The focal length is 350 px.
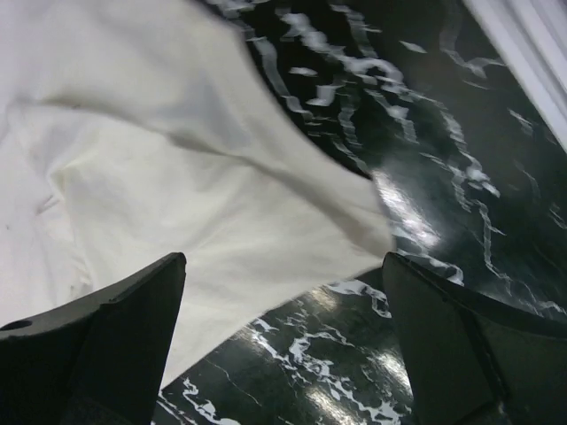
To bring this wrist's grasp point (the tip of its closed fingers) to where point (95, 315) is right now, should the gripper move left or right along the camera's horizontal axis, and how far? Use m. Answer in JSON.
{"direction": "left", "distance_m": 0.045}

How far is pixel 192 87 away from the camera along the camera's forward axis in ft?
0.781

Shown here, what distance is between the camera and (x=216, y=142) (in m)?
0.251

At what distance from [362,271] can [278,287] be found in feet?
0.227

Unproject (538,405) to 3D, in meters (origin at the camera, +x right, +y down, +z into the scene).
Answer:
(0.045, 0.034, 0.062)

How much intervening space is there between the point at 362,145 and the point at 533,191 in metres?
0.123

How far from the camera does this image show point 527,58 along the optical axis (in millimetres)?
207

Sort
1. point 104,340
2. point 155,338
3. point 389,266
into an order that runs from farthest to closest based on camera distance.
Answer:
point 389,266, point 155,338, point 104,340

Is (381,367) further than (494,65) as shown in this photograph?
Yes

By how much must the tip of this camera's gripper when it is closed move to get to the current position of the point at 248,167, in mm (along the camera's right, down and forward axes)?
(-27, -55, 106)

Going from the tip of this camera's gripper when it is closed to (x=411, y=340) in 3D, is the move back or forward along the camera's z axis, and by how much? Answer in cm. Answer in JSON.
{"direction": "back", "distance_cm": 3.2}

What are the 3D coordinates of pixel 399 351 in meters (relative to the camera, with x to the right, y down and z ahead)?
(0.099, 0.120, 0.306)

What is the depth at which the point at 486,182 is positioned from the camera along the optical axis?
0.239m

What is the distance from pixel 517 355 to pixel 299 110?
202 mm

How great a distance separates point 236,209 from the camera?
10.55 inches

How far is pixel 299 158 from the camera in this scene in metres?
0.249

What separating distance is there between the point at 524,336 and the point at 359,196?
19.5cm

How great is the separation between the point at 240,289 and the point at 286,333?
0.203 feet

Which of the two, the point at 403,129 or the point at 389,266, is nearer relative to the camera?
the point at 389,266

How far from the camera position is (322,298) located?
0.965 feet

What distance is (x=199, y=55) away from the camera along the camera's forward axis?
22.9cm

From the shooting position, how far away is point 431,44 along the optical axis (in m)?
0.211

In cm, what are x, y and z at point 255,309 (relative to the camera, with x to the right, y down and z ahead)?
(-2.7, 8.1, 30.2)

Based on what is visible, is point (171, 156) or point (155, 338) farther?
point (171, 156)

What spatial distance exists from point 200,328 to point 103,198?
0.474 ft

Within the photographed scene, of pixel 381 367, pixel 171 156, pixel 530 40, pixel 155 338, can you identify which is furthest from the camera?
pixel 381 367

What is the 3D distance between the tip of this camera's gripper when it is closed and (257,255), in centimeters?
13.1
